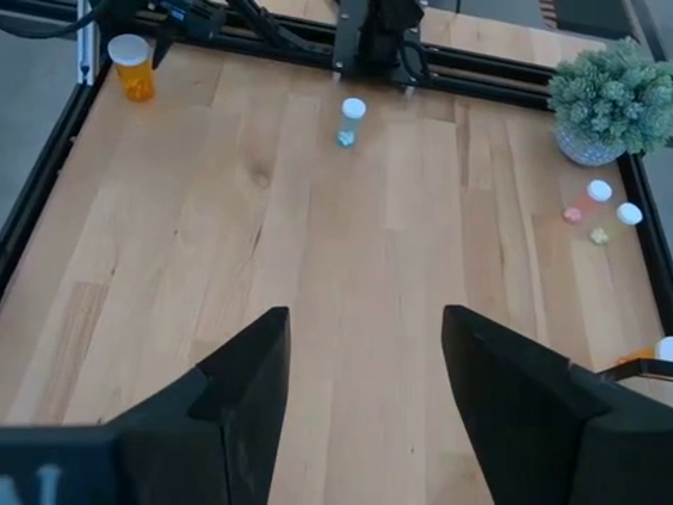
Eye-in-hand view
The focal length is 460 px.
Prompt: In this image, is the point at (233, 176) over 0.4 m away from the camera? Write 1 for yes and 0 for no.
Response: 1

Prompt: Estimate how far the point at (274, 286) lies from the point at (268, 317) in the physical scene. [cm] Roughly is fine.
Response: around 39 cm

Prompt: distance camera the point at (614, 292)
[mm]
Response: around 548 mm

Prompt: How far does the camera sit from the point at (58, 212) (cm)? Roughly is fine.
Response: around 48 cm

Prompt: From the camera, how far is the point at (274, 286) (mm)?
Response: around 480 mm

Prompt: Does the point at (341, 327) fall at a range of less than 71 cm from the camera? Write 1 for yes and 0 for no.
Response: 1

